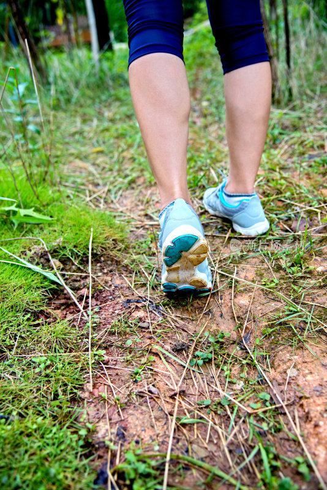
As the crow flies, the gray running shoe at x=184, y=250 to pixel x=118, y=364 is 0.209 m.
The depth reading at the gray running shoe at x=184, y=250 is 0.650 m.
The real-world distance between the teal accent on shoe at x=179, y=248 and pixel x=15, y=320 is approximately 0.309 m.
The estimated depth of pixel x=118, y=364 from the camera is 0.655 m.
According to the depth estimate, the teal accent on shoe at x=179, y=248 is 0.644 m from the camera.
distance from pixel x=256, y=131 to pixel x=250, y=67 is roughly 0.117 m
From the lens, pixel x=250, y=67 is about 0.756 m away.
